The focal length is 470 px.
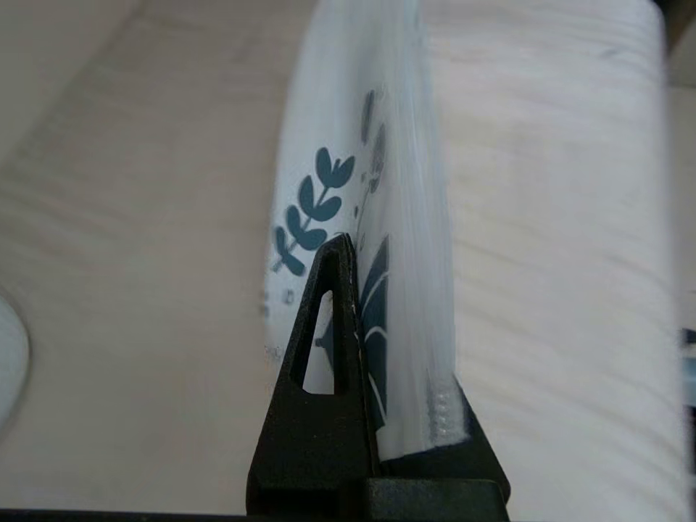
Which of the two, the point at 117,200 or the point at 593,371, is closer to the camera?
the point at 593,371

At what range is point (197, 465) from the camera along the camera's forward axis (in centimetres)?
17.4

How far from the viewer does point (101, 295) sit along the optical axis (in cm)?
21.5

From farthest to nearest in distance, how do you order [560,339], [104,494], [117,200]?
[117,200]
[560,339]
[104,494]

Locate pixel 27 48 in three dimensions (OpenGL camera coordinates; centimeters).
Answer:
(-19.6, 13.0, -27.2)

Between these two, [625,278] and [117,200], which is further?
[117,200]

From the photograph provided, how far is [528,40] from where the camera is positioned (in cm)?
29.8

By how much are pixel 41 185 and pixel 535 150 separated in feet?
0.892

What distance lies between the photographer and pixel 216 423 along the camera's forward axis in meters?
0.182

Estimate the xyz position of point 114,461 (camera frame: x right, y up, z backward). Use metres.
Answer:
(-0.091, -0.079, -0.175)

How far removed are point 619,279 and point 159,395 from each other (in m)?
0.203

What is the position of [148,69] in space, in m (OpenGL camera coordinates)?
(-0.133, 0.128, -0.305)

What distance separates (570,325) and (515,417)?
0.047 meters

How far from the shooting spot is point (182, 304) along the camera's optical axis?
8.32 inches

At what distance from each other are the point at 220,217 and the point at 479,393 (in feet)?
0.483

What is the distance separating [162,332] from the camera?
8.03 inches

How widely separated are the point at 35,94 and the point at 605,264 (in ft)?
1.092

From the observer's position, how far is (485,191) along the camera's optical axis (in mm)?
239

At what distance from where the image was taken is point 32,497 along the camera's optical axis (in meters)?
0.169

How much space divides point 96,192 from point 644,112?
0.998 ft

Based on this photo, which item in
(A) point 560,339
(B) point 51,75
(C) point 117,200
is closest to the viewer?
(A) point 560,339

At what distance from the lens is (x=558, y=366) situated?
192 millimetres

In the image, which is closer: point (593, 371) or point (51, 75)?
point (593, 371)
